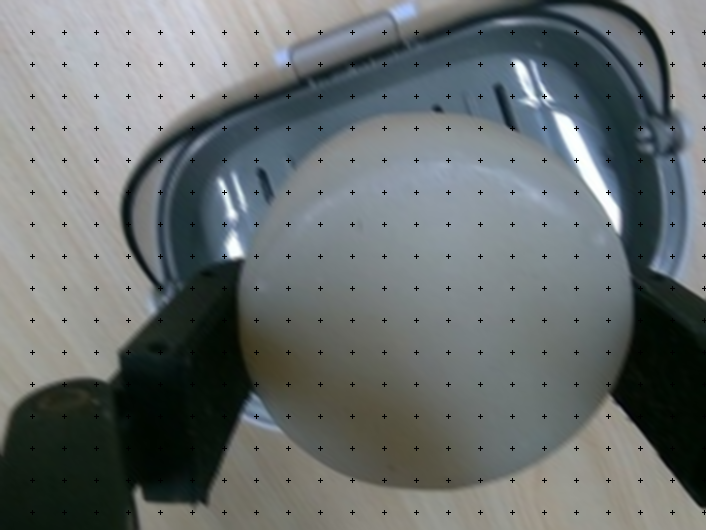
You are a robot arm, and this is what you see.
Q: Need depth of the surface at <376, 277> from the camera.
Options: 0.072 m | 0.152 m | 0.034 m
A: 0.072 m
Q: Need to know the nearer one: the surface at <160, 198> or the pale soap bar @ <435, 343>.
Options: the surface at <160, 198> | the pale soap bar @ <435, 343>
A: the pale soap bar @ <435, 343>
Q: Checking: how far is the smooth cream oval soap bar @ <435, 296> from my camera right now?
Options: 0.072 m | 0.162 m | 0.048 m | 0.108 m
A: 0.072 m
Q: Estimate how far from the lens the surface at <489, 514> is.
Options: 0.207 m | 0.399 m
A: 0.207 m
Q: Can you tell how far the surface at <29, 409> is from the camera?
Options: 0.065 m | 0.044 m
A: 0.065 m
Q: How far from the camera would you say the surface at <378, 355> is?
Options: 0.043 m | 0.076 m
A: 0.076 m
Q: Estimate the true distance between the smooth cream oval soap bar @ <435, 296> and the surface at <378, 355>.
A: 0.012 m
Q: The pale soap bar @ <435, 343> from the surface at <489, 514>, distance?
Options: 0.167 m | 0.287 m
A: 0.167 m
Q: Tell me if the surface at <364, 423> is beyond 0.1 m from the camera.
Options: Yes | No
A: No
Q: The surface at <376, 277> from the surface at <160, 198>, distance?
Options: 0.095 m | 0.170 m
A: 0.095 m
